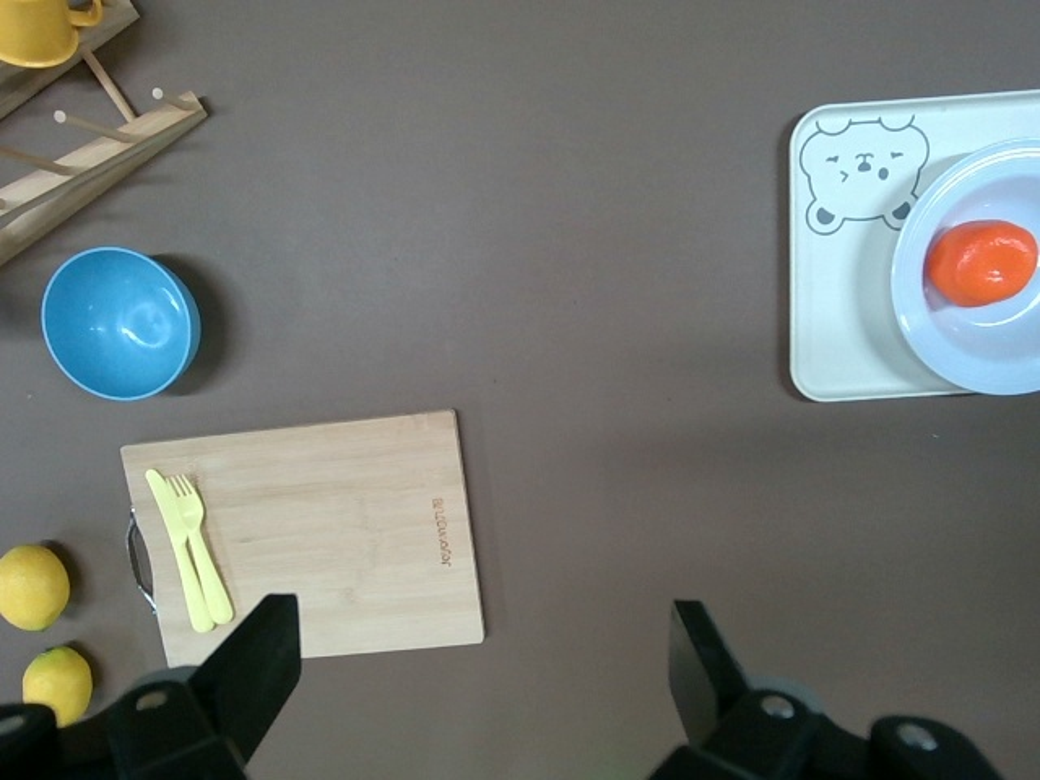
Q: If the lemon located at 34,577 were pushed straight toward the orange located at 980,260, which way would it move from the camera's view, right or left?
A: Right
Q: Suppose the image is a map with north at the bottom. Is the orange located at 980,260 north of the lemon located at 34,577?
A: No
